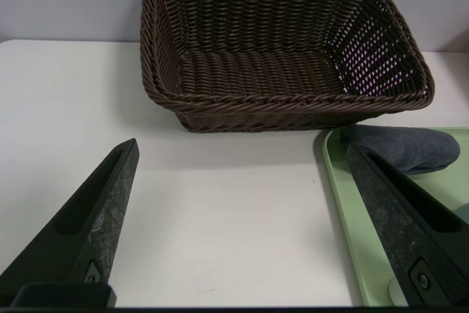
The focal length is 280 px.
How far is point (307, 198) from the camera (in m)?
0.321
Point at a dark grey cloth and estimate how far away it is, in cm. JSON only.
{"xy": [407, 145], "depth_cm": 30.8}
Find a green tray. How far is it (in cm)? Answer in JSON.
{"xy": [346, 217], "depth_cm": 30.1}
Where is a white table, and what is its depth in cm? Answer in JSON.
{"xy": [224, 209], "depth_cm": 30.5}
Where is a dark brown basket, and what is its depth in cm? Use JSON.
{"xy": [289, 104], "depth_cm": 25.6}
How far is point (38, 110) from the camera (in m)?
0.342
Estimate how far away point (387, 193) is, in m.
0.094
